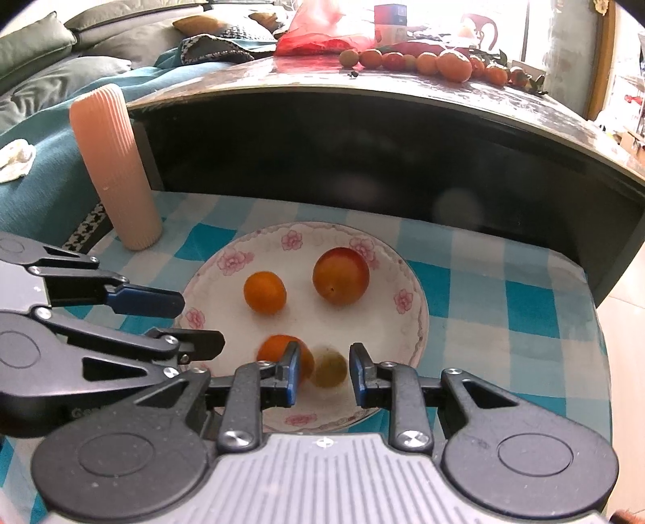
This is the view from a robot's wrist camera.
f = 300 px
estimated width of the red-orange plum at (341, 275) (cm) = 4.2
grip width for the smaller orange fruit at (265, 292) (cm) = 3.2
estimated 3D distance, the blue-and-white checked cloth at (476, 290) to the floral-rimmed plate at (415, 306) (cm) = 8.2
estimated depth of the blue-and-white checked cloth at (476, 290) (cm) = 24.3
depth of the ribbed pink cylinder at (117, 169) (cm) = 22.4
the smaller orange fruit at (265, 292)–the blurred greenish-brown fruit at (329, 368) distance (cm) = 7.2
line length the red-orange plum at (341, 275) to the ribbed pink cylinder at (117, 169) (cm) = 23.4
